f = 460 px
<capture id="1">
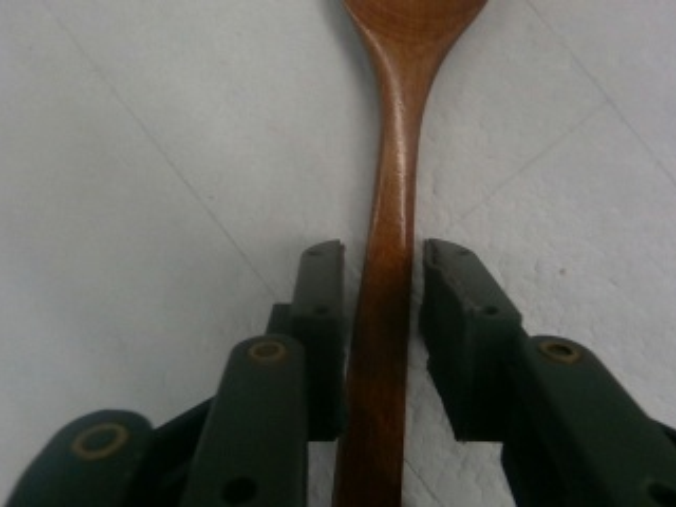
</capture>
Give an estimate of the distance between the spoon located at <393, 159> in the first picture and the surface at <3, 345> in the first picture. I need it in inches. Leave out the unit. 4.1
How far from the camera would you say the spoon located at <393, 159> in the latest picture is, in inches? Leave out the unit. 3.6
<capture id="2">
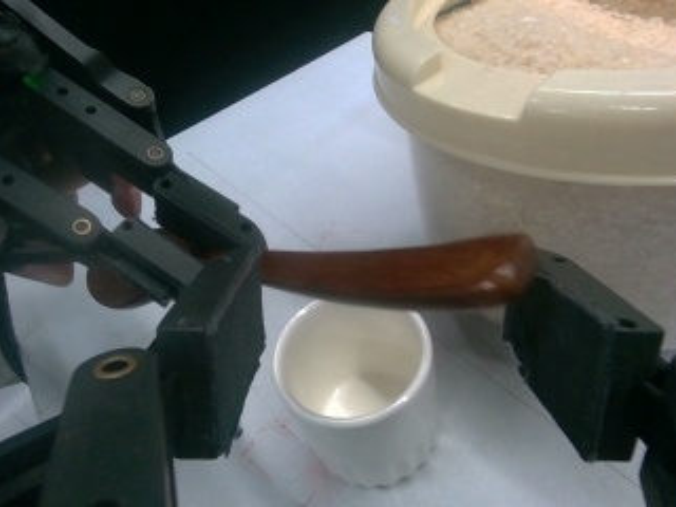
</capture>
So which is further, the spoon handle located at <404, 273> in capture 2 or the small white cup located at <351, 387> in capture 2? small white cup
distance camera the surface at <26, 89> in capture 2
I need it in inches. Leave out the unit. 5.5
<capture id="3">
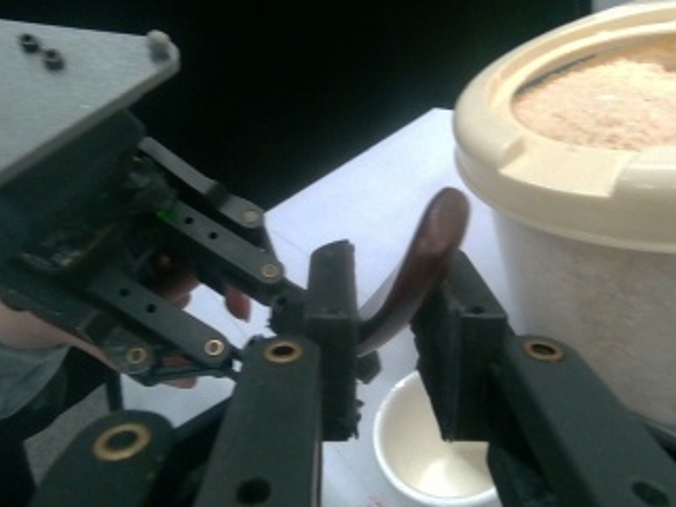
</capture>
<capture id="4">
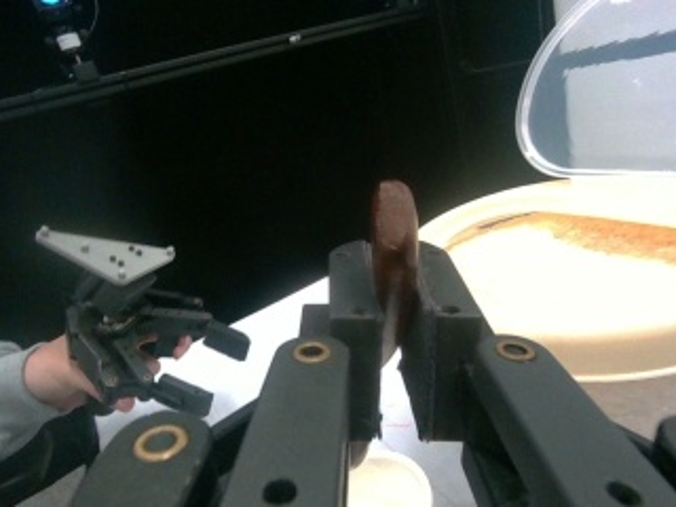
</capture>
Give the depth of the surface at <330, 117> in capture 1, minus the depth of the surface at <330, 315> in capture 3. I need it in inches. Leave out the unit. 1.4
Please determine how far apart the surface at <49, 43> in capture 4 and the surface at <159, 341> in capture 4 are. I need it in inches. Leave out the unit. 35.0
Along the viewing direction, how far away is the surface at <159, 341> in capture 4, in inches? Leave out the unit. 15.6
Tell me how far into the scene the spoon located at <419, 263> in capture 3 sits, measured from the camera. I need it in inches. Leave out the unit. 3.2
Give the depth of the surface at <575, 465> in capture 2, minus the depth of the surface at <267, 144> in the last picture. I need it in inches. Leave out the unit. -41.9
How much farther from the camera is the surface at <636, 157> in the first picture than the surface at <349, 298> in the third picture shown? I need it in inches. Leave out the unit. 1.2
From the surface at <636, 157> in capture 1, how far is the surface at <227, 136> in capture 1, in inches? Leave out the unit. 3.9
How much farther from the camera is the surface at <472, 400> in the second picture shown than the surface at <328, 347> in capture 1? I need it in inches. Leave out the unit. 6.1
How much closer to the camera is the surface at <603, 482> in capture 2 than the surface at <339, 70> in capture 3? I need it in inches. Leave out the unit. 37.2
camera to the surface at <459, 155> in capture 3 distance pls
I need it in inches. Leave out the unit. 7.9
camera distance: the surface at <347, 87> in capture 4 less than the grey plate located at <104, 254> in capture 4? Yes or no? No
